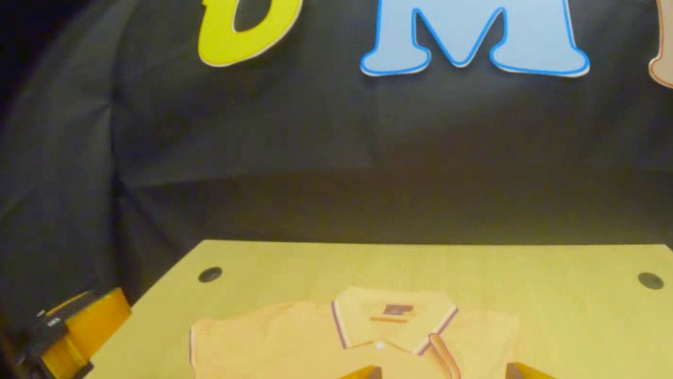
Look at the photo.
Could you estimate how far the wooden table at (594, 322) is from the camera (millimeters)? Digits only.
259
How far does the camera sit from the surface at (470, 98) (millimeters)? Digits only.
423
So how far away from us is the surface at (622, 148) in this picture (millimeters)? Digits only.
348
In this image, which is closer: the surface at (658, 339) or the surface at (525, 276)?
surface at (658, 339)
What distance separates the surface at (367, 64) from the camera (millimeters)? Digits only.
465
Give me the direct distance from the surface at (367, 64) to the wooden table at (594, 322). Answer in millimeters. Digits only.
558
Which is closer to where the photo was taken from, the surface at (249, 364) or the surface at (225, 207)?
surface at (249, 364)
